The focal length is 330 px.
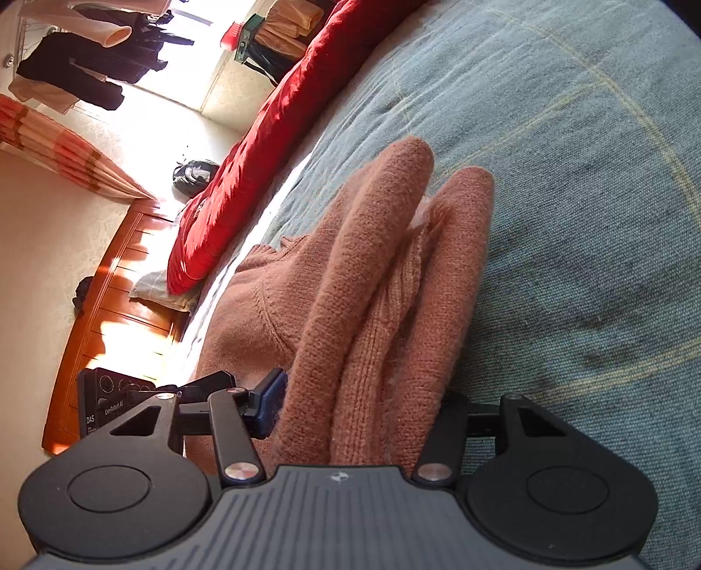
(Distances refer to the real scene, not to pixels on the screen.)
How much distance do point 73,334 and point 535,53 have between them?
1.791 metres

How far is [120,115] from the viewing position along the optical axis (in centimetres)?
179.4

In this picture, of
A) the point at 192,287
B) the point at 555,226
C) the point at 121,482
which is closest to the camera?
the point at 121,482

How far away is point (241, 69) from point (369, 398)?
267.0cm

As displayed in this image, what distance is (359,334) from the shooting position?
9.6 cm

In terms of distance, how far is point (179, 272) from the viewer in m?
1.269

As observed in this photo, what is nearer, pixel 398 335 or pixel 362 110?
pixel 398 335

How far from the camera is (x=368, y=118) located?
0.367 metres

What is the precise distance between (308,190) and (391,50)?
27.9 cm

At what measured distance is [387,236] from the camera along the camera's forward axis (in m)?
0.097

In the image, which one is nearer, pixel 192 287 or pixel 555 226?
pixel 555 226

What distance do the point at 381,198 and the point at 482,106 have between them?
17.2 centimetres

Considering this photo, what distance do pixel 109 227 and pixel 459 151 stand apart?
76.87 inches

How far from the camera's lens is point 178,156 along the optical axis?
1993mm

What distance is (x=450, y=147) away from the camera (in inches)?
8.21

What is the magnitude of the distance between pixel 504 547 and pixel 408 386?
5.5 centimetres

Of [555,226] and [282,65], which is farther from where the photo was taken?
[282,65]

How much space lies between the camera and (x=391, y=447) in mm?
86

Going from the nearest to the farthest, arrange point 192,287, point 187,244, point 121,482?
point 121,482, point 187,244, point 192,287

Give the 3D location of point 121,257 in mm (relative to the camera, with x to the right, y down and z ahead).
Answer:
(-1173, -237, 1456)

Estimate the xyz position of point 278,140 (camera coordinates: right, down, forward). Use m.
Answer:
(-0.141, -0.369, 0.678)

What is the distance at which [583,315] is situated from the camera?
10.3cm

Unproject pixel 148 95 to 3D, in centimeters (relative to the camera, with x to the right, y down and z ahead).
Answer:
(-165.2, -177.0, 203.4)
